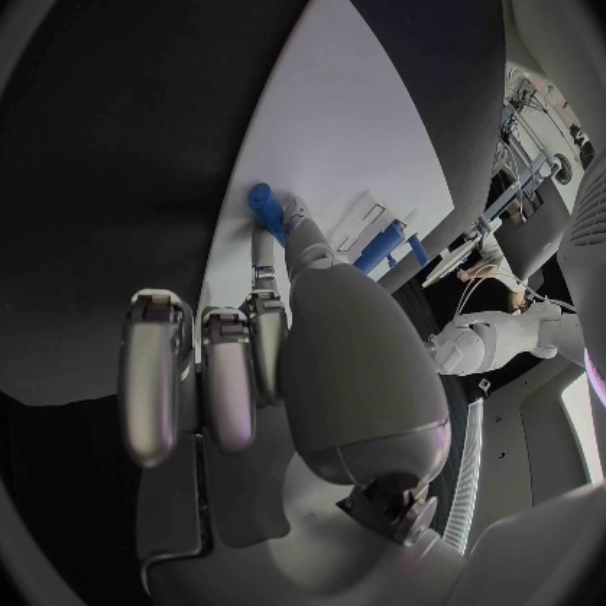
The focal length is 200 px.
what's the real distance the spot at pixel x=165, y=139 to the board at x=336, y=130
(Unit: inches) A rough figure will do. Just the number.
4
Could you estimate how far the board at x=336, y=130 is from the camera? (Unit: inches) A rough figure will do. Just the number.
4
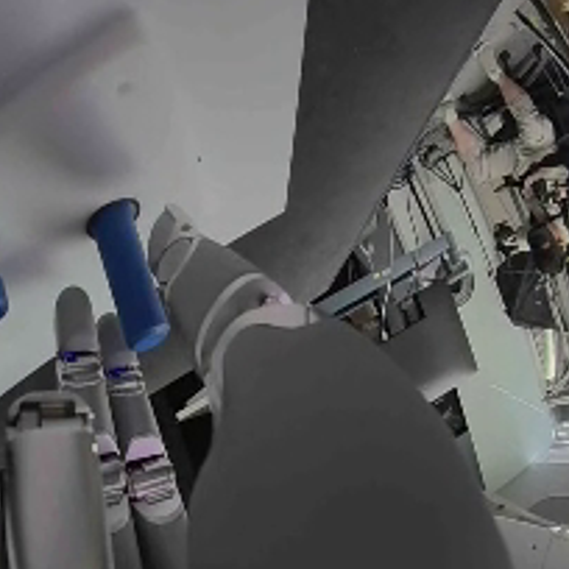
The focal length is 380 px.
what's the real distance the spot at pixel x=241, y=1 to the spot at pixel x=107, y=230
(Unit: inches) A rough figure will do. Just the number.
3
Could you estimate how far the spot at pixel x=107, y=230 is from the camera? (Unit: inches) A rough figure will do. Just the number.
5
